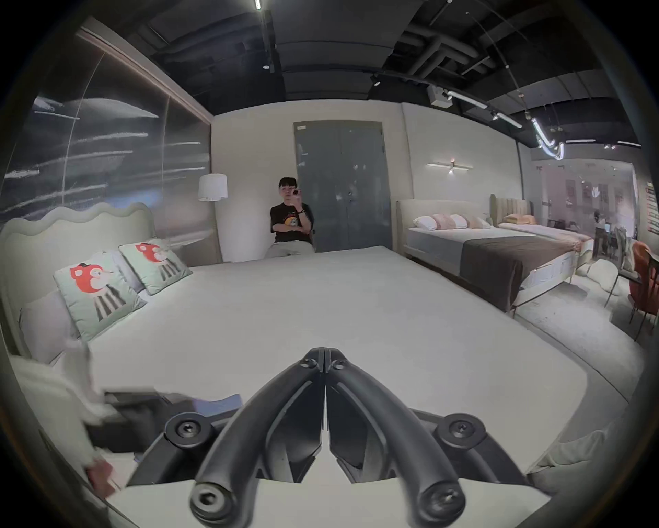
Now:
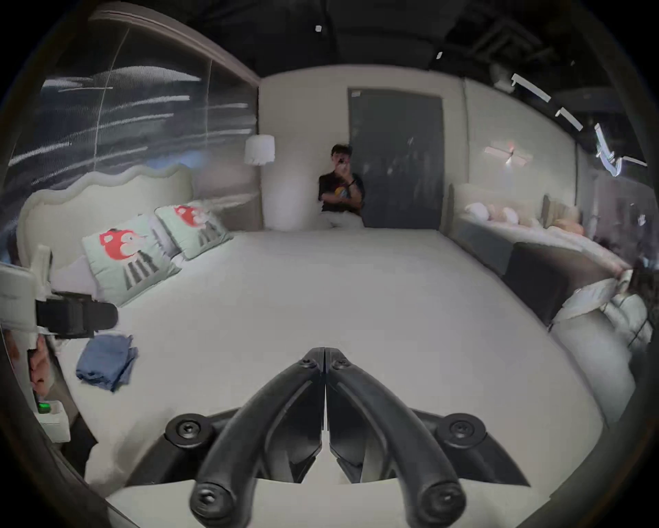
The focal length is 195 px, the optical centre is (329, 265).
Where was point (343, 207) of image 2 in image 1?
[294, 236]
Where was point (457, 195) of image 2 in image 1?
[404, 210]
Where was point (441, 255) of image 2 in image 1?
[384, 265]
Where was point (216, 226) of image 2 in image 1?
[175, 262]
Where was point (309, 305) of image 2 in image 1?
[261, 320]
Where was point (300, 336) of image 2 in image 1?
[254, 343]
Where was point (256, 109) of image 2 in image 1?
[209, 147]
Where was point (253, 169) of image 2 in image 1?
[208, 206]
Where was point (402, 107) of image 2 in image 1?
[345, 135]
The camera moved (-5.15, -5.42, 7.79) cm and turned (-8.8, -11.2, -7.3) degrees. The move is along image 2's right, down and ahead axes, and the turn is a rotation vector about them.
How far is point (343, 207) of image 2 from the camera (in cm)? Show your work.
Same point in image 1: (294, 236)
Lens distortion: small
Corrected for the turn = (294, 236) rotated by (8.8, 11.2, 7.3) degrees = (338, 203)
Parallax in x = 338 - 343 = -5 px, too small to triangulate
Depth ≈ 175.0 cm
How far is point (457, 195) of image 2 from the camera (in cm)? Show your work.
Same point in image 1: (404, 210)
Lens distortion: too large to triangulate
Depth ≈ 229.6 cm
